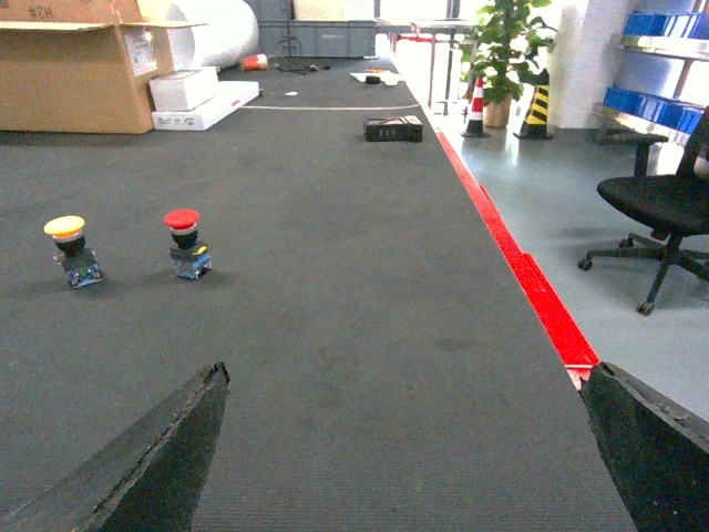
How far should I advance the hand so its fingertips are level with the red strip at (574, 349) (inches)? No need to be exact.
11
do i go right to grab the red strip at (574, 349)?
Yes
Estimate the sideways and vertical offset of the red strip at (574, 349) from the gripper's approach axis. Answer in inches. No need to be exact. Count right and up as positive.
8, -9
